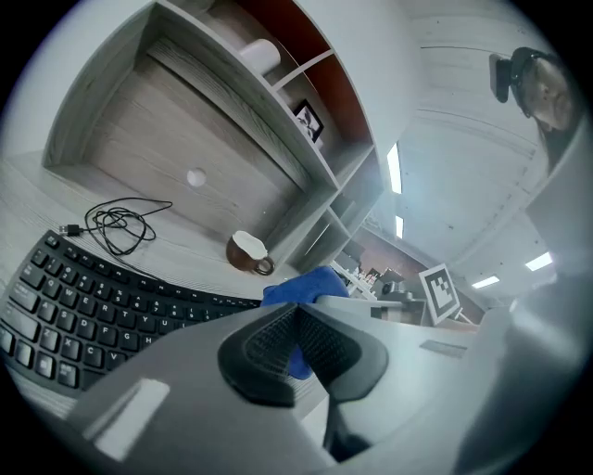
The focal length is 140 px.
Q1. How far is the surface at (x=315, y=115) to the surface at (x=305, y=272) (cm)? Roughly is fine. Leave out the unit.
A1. 63

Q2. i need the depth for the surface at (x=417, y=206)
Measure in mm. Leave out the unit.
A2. 2492

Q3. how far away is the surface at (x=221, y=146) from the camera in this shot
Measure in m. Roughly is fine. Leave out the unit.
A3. 0.30

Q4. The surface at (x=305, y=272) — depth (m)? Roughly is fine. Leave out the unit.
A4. 0.66

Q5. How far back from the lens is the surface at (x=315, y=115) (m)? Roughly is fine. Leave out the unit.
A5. 0.37

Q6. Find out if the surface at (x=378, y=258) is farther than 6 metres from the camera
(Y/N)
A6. N

